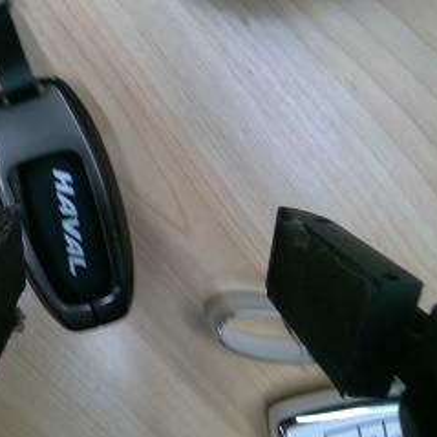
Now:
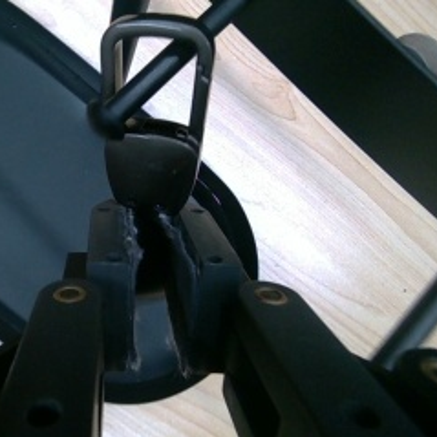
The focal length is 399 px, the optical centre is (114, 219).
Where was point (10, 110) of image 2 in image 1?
out of view
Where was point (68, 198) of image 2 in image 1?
out of view
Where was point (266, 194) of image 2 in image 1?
out of view
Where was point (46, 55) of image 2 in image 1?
out of view
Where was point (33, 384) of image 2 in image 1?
on the gripper
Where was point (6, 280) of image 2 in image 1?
out of view
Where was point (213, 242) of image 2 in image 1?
on the gripper
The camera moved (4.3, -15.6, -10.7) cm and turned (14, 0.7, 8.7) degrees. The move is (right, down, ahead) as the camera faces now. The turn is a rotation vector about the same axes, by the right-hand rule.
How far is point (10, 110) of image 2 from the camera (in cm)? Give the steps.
In image 1: out of view, so can't triangulate
Depth by eye ~ 25.3 cm
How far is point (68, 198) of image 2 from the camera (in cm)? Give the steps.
In image 1: out of view, so can't triangulate
Depth by eye ~ 25.7 cm
